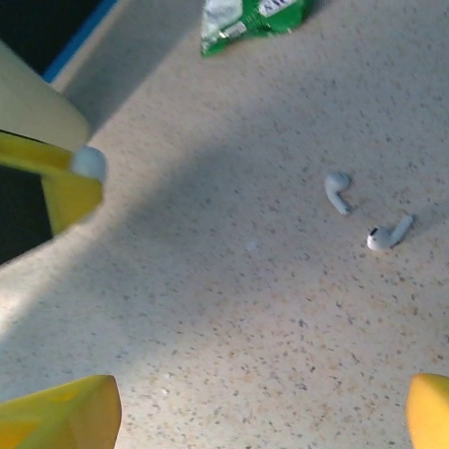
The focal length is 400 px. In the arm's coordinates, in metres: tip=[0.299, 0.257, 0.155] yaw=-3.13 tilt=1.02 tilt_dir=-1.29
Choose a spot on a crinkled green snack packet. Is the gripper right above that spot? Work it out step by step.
Crinkled green snack packet: at (231, 20)
Where the gripper would land: (374, 432)
Gap right in the picture ≈ -0.081 m
Gap up in the picture ≈ 0.380 m
Picture right, in the arm's axes = (cos(yaw), sin(yaw)) = (cos(-3.13), sin(-3.13)) = (-1.000, -0.012)
Picture up, in the arm's axes = (-sin(yaw), cos(yaw)) = (0.012, -1.000)
Move = gap right · picture right + gap up · picture up = -0.081 · (-1.000, -0.012) + 0.380 · (0.012, -1.000) = (0.086, -0.379) m
Goal = tip + move = (0.299, 0.257) + (0.086, -0.379) = (0.385, -0.122) m
Length of the move = √(0.086² + (-0.379)²) = 0.389 m
Lined up (within 0.02 m)? 0.389 ≥ 0.02, so no
